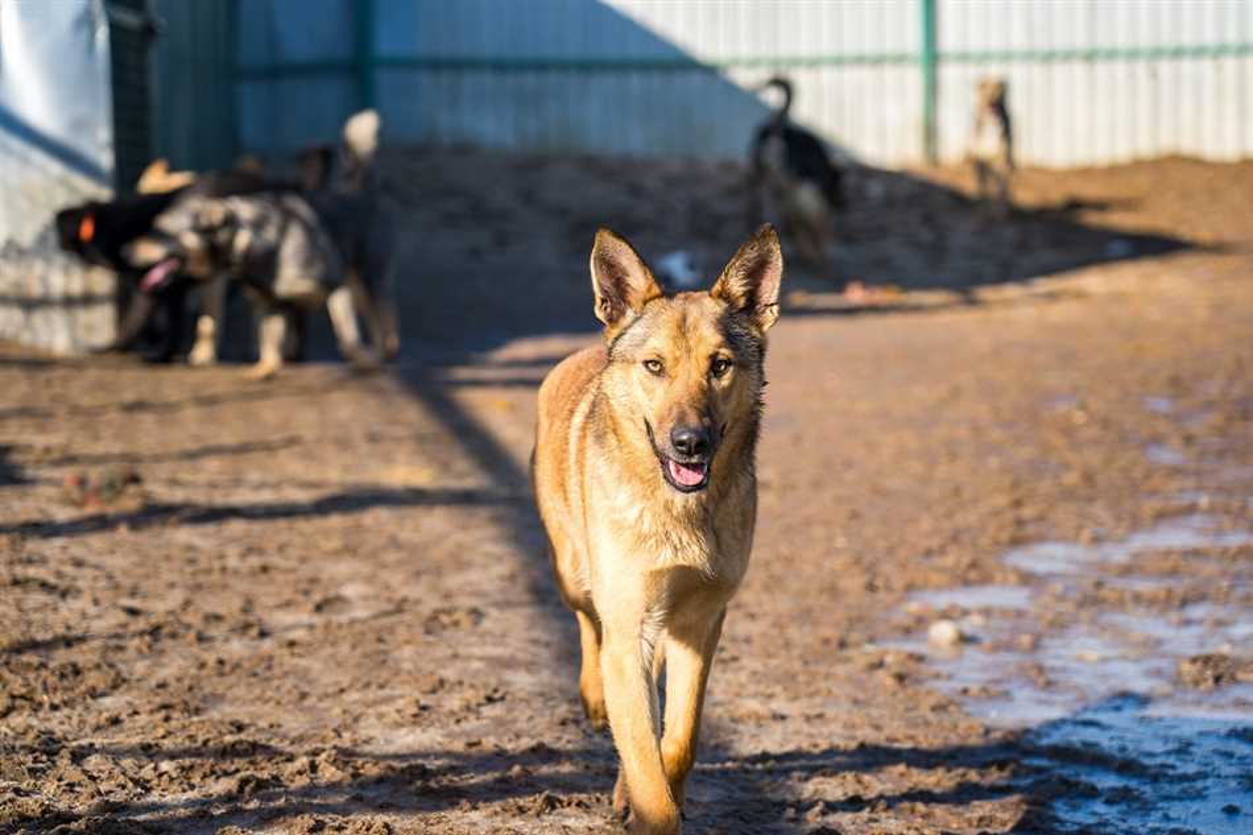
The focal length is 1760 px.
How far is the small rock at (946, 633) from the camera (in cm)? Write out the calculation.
Endpoints: (926, 634), (965, 634)
Physical size ≈ 13.0 cm
Apparent size = 965 - 926 = 39 px
Depth = focal length · physical size / apparent size = 1760 · 13.0 / 39 = 586.7 cm
